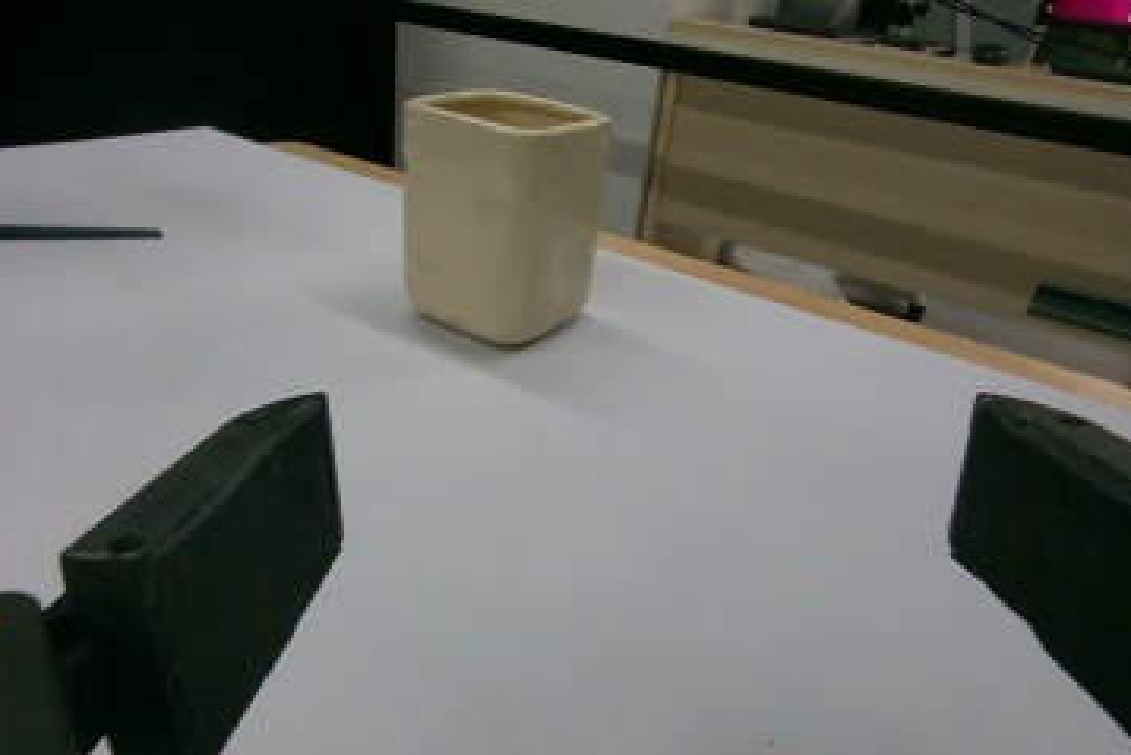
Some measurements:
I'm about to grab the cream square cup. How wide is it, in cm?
approx. 9.4 centimetres
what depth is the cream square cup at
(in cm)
approx. 28.7 centimetres
